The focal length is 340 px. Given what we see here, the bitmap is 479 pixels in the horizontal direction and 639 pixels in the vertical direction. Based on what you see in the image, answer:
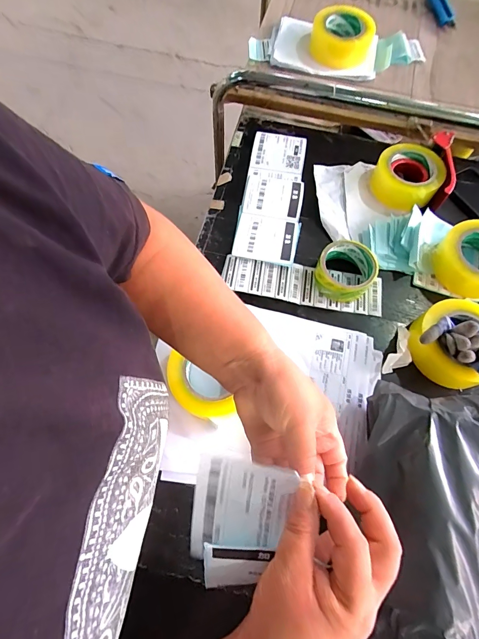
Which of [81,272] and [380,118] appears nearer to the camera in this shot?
[81,272]

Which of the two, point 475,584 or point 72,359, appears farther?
point 475,584

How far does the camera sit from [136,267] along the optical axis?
31.5 cm

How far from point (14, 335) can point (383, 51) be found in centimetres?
92.8

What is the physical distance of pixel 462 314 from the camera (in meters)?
0.501

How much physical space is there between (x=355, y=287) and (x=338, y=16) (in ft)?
2.056

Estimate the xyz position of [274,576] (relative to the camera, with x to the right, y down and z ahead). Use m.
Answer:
(0.023, 0.174, 0.231)

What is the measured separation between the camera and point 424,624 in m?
0.317

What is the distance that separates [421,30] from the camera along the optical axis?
778 mm

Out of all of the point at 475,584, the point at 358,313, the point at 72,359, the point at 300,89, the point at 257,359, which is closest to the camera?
the point at 72,359

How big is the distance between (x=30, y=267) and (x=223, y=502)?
22.5 cm

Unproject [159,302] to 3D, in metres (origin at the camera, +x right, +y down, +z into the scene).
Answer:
(-0.074, -0.016, 0.314)

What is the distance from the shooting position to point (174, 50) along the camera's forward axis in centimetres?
208.1

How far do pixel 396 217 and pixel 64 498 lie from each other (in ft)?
2.063

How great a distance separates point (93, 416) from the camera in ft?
0.616

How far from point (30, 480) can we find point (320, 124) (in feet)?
2.634

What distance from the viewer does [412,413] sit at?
0.397 meters

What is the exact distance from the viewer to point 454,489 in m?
0.351

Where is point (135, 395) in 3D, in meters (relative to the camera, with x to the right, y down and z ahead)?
(-0.071, 0.052, 0.235)

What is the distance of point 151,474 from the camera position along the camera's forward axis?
246 millimetres

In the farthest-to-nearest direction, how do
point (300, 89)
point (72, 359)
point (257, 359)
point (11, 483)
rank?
point (300, 89), point (257, 359), point (72, 359), point (11, 483)

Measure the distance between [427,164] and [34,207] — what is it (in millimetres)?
672
